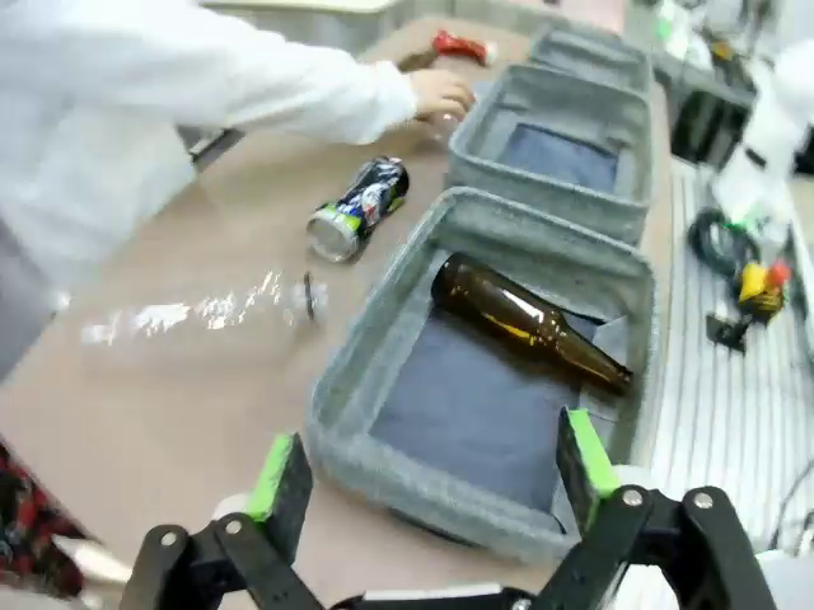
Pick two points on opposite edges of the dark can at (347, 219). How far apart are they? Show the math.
Actual span ≈ 13.5 cm
Endpoints: (316, 251), (402, 165)
Apparent span = √((402 − 316)² + (251 − 165)²) = 122 px
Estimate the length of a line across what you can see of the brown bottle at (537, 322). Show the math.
Actual span ≈ 5.2 cm
Endpoints: (519, 353), (549, 303)
Apparent span = √((549 − 519)² + (353 − 303)²) = 58 px
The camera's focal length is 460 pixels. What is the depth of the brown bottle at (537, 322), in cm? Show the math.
Depth = focal length × actual span ÷ apparent span = 460 × 5.2 ÷ 58 = 41.2 cm
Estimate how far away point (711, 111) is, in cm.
173.9
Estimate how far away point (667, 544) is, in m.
0.086
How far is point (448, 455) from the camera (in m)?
0.352
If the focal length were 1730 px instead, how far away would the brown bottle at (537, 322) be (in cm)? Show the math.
Depth = focal length × actual span ÷ apparent span = 1730 × 5.2 ÷ 58 = 155.1 cm
